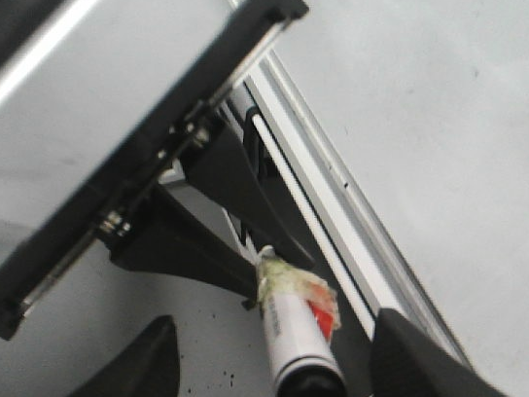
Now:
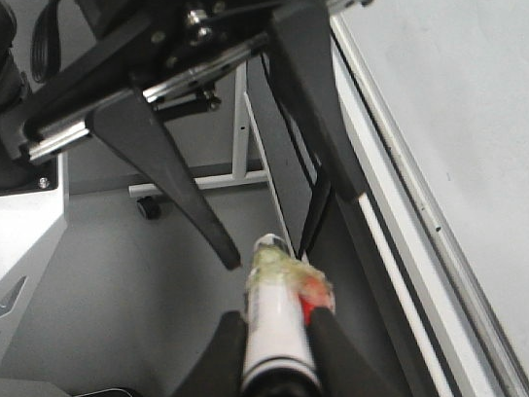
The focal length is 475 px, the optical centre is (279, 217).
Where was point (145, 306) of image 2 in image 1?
[100, 316]
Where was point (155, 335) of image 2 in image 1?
[114, 344]
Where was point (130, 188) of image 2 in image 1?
hidden
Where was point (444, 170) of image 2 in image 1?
[342, 125]
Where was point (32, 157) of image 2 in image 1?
moved
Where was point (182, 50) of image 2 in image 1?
moved
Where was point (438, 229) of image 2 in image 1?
[345, 185]
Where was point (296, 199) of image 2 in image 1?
hidden
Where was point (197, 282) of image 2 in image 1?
[152, 284]
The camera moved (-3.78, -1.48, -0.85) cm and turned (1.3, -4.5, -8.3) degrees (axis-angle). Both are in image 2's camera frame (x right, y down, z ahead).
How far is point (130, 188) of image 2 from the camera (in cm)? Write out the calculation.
In image 1: hidden, so can't triangulate
Depth ~ 129.9 cm
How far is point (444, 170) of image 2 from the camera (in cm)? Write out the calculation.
In image 1: (342, 125)
Lens distortion: small
Corrected for the turn = (342, 125) rotated by (-1.3, 4.5, 8.3) degrees = (392, 148)
Disparity in x = 392 - 444 = -52 px
Pixels from centre = 392 - 279 = 113 px
Depth = (focal length * move right - pixels from centre * move ahead) / disparity = (475 * (-3.78) - 113 * (-0.85)) / (-52) = (-1795.5 - (-96.05)) / (-52) = -1699.45 / (-52) = 32.7 cm
